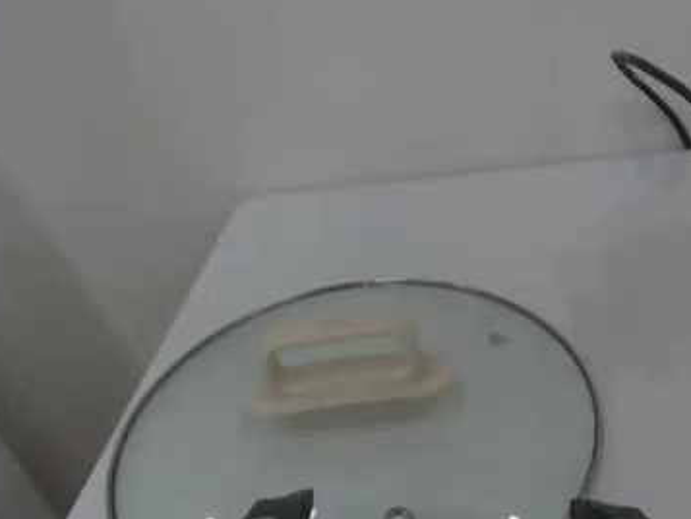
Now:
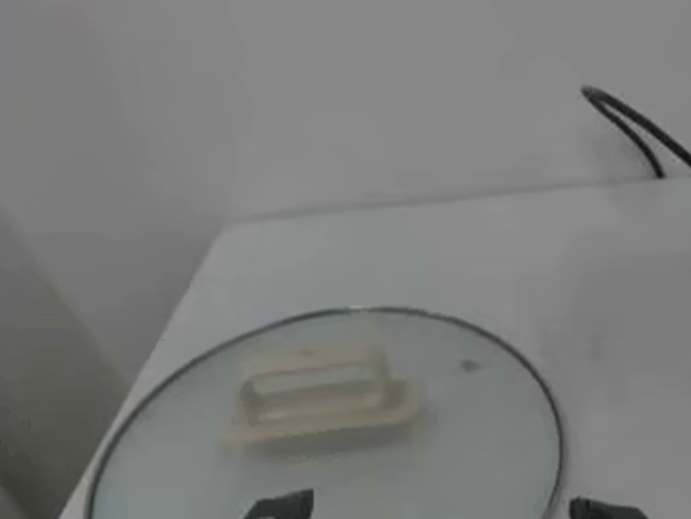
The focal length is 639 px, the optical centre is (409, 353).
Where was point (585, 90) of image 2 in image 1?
[616, 55]
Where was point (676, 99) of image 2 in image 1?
out of view
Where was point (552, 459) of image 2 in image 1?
[588, 433]
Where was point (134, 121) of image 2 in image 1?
[150, 92]
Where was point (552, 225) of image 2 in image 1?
[579, 198]
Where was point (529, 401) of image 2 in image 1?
[561, 375]
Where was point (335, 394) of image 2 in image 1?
[363, 365]
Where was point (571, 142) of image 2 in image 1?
[598, 112]
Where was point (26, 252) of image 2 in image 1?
[41, 229]
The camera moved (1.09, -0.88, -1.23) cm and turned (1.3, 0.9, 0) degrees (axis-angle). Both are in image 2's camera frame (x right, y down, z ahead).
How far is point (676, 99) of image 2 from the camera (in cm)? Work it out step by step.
Same point in image 1: out of view, so can't triangulate
Depth: about 60.4 cm
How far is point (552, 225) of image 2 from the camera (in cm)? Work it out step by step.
Same point in image 1: (579, 198)
Lens distortion: small
Corrected for the turn = (579, 198) rotated by (-1.3, -0.9, 0) degrees = (567, 214)
Disparity in x = 567 - 552 = 15 px
Pixels from centre = 567 - 409 = 158 px
Depth = (focal length * move right - pixels from centre * move ahead) / disparity = (639 * 1.09 - 158 * (-1.23)) / 15 = (696.51 - (-194.34)) / 15 = 890.85 / 15 = 59.4 cm
